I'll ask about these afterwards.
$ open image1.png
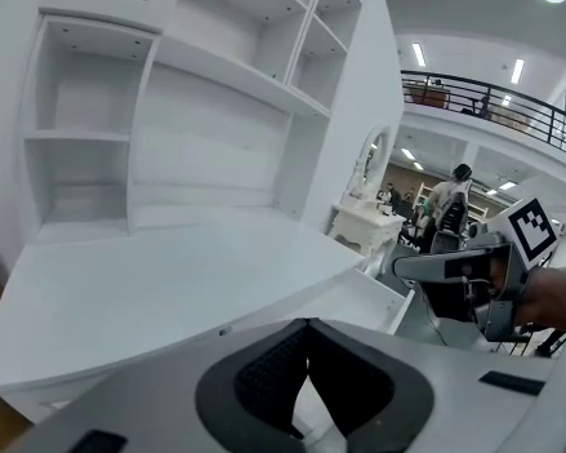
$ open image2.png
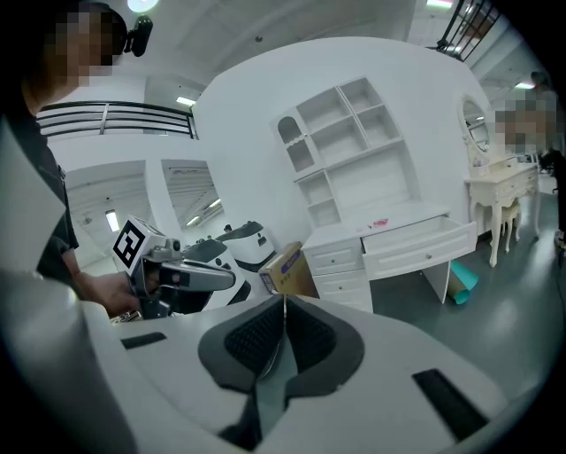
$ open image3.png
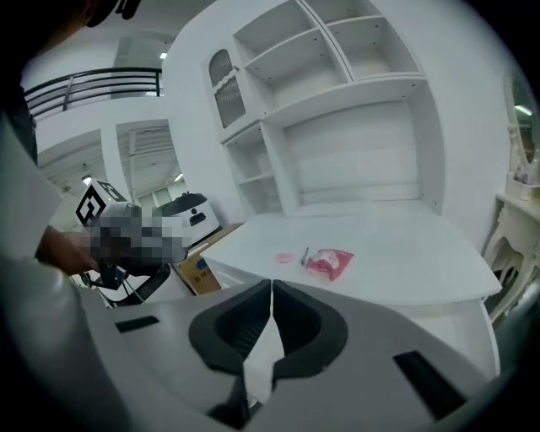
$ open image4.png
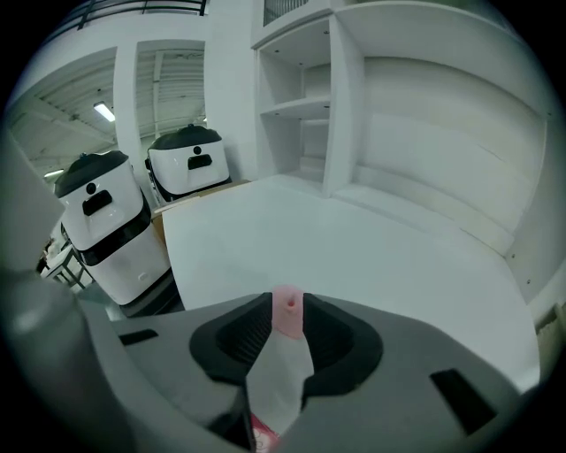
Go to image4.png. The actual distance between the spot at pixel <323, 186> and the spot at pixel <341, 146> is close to 0.118m.
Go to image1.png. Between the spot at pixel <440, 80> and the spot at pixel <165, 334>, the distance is 5.455m.
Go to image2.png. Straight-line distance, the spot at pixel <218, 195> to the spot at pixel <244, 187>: 0.601m.
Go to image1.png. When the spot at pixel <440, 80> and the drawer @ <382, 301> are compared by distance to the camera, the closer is the drawer @ <382, 301>.
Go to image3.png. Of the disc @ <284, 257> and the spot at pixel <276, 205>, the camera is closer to the disc @ <284, 257>.
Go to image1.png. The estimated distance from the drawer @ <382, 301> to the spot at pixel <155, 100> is 1.082m.
